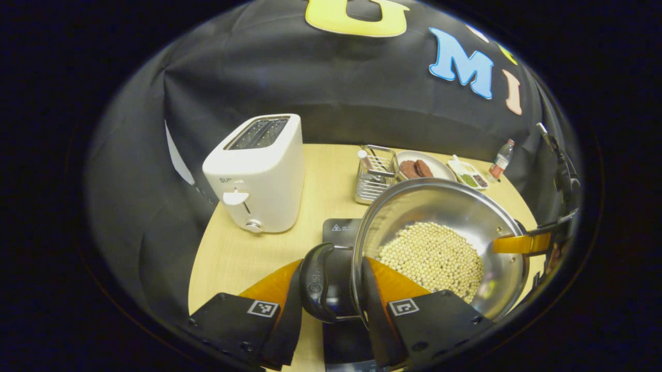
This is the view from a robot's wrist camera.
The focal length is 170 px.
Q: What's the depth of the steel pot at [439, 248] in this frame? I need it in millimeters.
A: Approximately 190 millimeters
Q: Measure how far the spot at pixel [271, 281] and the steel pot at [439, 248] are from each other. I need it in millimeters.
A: Approximately 225 millimeters
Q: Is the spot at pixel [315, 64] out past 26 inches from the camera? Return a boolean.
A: False
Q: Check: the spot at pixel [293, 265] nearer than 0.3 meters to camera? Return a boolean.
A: True
